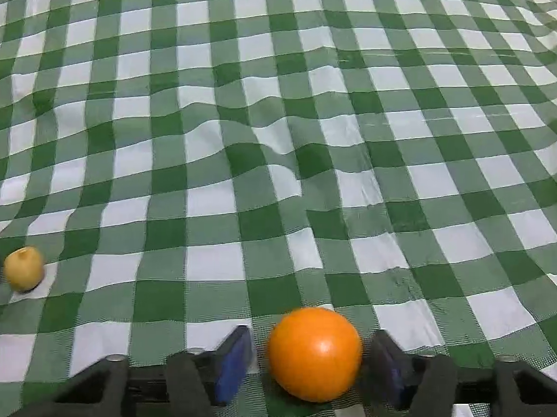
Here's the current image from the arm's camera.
### After rotating the picture a whole turn, is the small yellow fruit at (23, 266) on the left or right of the orange fruit at (314, 347)?
A) left
B) right
A

### With zero at the image's left edge, would a horizontal ruler reading at the orange fruit at (314, 347) exceed one at the small yellow fruit at (23, 266)?
A) yes
B) no
A

### Would the part of the green checked cloth at (428, 132) be in the half of this photo touching the neighbouring image if the neighbour went on the right?
A) no
B) yes
B

